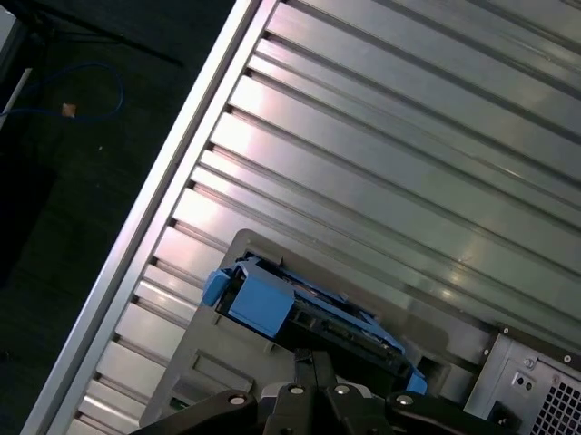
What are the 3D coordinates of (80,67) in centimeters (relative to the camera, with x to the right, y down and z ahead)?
(-68.5, -50.4, 115.6)

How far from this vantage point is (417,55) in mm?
338

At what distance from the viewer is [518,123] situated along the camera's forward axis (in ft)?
1.102

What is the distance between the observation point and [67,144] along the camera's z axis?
114.6 centimetres

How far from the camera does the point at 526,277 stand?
33.3 cm

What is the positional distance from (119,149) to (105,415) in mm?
991

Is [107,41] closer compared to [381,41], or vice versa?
[381,41]

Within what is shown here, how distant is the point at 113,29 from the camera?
116.5 cm

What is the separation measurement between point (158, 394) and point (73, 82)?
118.6 cm

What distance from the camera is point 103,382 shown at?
33.2 cm

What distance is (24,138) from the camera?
1145 millimetres

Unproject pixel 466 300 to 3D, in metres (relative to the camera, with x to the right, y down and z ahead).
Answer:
(0.163, 0.073, 0.332)

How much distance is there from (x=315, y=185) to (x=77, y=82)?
1165 mm

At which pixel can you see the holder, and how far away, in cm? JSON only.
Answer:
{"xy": [209, 362], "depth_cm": 31.4}

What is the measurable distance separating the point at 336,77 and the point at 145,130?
3.178 ft

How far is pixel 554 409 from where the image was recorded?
0.254 m

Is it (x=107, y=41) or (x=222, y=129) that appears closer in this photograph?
(x=222, y=129)
